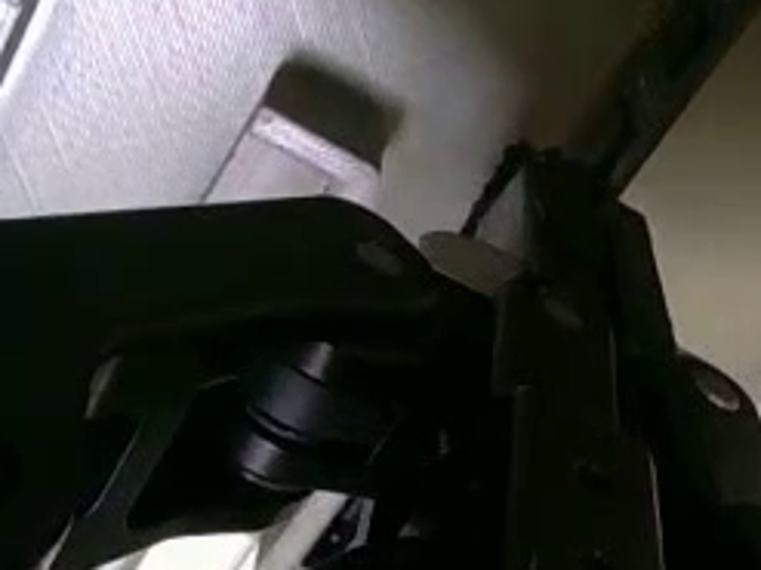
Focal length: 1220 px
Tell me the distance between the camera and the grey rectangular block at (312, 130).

6.0 in

